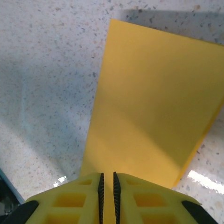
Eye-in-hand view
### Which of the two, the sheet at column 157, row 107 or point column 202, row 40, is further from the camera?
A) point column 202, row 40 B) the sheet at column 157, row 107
B) the sheet at column 157, row 107

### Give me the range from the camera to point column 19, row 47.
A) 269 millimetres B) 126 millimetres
A) 269 millimetres

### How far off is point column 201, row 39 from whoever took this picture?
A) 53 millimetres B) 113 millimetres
B) 113 millimetres

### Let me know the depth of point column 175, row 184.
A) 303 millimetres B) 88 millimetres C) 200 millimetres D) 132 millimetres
D) 132 millimetres

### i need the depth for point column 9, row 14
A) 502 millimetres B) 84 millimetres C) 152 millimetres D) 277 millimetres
D) 277 millimetres

